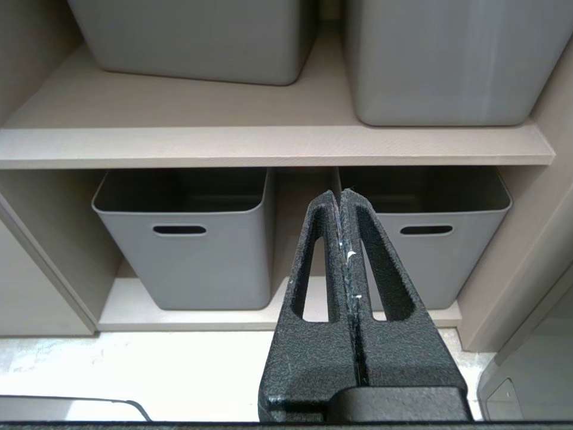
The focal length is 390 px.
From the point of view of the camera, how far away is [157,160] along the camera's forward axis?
0.491m

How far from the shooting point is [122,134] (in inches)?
20.57

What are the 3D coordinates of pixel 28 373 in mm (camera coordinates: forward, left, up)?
(743, 481, -297)

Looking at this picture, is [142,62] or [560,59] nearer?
[560,59]

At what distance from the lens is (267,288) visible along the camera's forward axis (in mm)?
742

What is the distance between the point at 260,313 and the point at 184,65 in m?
0.483

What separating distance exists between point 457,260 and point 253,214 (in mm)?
365

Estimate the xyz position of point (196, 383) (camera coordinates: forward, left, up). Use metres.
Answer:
(0.735, 0.168, -0.317)

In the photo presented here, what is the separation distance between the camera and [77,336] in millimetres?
789

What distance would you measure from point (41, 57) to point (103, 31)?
12.1cm

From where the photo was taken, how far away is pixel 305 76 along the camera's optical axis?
2.020ft

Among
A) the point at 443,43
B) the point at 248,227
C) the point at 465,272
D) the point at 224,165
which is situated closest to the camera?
the point at 443,43

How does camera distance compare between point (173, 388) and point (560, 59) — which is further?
point (173, 388)

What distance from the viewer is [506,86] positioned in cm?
45.6

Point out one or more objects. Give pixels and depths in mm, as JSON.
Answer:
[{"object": "grey storage bins", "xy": [185, 238], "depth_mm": 615}]

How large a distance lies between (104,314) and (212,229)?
1.164ft

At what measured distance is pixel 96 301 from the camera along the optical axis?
2.484ft

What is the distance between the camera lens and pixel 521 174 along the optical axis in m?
0.546
